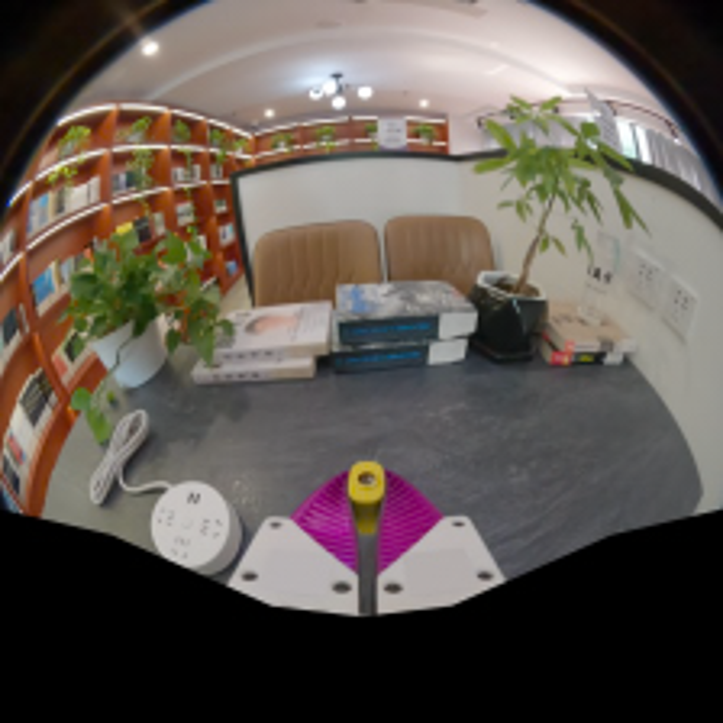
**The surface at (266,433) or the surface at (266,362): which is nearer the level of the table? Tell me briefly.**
The surface at (266,433) is lower.

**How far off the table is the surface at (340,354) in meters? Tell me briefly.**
It's 0.035 m up.

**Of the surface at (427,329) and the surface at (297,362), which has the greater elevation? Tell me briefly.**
The surface at (427,329) is higher.

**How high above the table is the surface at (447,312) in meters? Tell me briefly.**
Its height is 0.083 m.

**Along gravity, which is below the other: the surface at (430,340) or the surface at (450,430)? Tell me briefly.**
It's the surface at (450,430).

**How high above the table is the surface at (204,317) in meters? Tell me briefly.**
It's 0.095 m up.

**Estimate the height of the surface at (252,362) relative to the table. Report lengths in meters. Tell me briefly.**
It's 0.027 m up.

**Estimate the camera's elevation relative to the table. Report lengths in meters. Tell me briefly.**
The camera is at 0.259 m.

